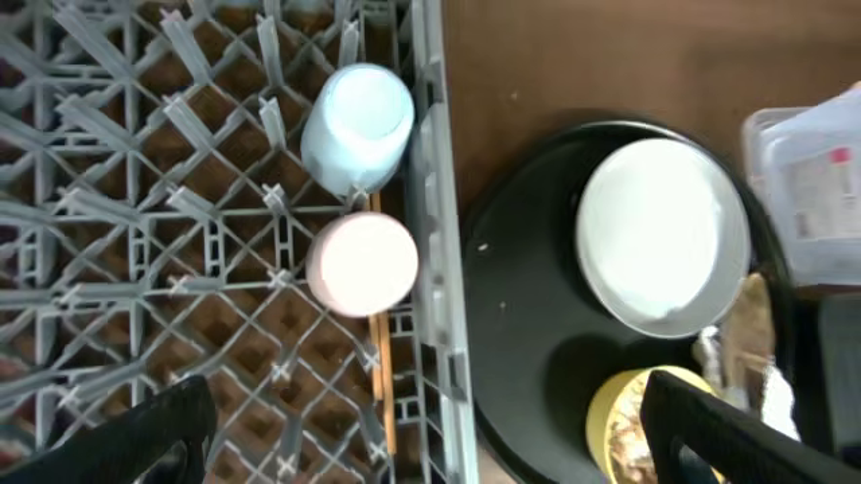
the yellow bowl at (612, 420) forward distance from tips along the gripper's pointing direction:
0.187 meters
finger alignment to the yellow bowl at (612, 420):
right 0.150 meters, down 0.218 meters
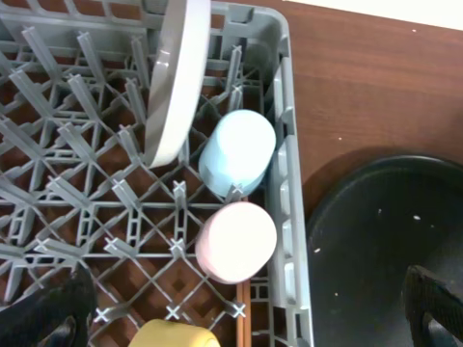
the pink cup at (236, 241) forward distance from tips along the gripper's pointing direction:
0.135 meters
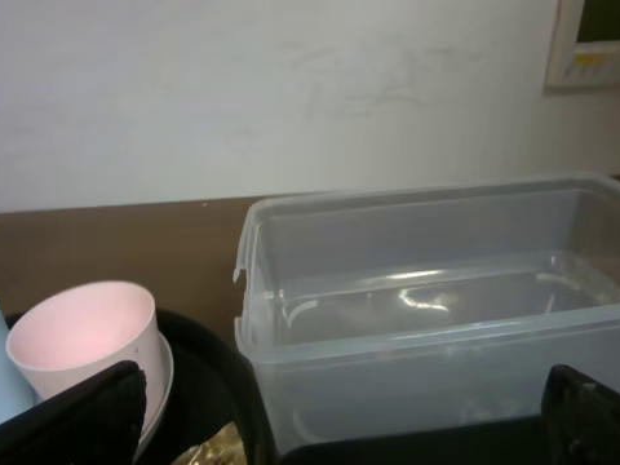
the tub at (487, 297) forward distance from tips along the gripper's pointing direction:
0.264 meters
